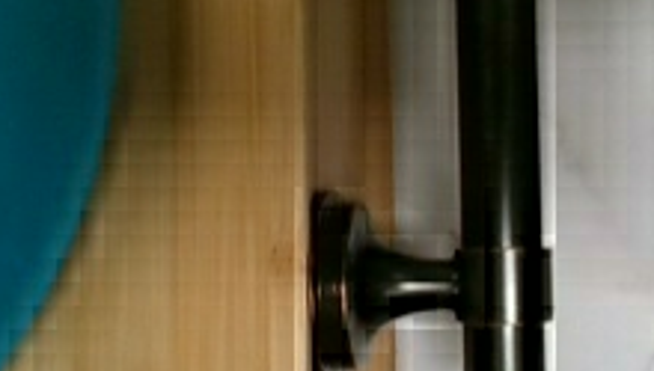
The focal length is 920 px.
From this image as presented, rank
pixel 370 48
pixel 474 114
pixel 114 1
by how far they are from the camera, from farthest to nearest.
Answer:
1. pixel 370 48
2. pixel 474 114
3. pixel 114 1

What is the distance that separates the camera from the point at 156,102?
0.207 meters

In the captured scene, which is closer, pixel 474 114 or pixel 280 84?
pixel 280 84

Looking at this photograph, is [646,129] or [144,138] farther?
[646,129]

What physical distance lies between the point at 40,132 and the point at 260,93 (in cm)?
4.6

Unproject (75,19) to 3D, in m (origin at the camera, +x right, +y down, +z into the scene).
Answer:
(-0.051, -0.034, 0.195)

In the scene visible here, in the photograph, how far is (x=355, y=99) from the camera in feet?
0.921

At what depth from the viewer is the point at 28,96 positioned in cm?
20.2

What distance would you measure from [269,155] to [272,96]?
1.3cm

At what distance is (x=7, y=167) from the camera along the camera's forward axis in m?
0.203

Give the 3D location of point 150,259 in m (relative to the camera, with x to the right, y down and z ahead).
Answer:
(-0.038, 0.016, 0.206)

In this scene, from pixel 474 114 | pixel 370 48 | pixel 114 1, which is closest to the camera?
pixel 114 1

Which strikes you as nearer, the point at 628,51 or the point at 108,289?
the point at 108,289

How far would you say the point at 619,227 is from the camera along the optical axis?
309 mm

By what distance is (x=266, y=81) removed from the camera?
202 millimetres

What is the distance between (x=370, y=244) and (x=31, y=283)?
84 mm

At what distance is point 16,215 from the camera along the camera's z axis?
198mm

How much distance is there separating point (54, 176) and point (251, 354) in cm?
5.5

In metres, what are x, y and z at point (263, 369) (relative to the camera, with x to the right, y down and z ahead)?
(-0.014, 0.039, 0.199)

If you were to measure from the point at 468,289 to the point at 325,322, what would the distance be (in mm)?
37

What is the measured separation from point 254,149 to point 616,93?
0.162 metres

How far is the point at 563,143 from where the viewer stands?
0.315 meters

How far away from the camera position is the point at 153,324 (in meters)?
0.205
